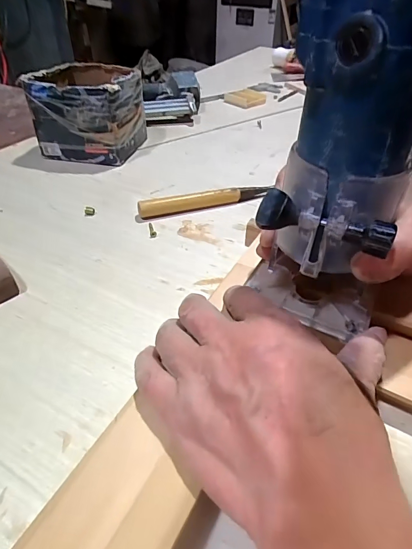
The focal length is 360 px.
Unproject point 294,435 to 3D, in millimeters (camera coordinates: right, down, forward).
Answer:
(37, 68, 151)

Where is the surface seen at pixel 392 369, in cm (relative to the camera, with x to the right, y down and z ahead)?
(13.2, 6.8, 25.6)

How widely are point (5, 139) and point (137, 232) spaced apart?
410 mm

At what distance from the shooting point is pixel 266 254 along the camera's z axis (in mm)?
283

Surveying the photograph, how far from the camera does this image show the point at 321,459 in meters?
0.14

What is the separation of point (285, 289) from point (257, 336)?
100mm

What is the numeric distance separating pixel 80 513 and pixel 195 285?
0.710 feet

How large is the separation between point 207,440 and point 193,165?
1.518 ft

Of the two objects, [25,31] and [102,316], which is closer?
[102,316]

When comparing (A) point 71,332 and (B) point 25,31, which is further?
(B) point 25,31

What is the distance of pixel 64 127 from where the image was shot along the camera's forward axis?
521 mm

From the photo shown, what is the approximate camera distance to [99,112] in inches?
19.71

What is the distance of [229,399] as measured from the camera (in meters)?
0.17

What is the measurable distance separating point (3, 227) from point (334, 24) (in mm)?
399

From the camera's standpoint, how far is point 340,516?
13.0cm

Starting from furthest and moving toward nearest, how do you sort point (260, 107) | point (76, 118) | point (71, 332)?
point (260, 107) > point (76, 118) > point (71, 332)

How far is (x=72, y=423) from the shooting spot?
9.62 inches

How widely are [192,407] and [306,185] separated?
13.5cm

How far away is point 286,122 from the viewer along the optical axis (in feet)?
2.37

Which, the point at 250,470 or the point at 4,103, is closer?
the point at 250,470

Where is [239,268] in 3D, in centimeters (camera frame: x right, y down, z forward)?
(2.8, -0.5, 30.1)

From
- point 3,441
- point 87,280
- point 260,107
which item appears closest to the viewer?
point 3,441

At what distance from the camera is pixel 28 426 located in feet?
0.80
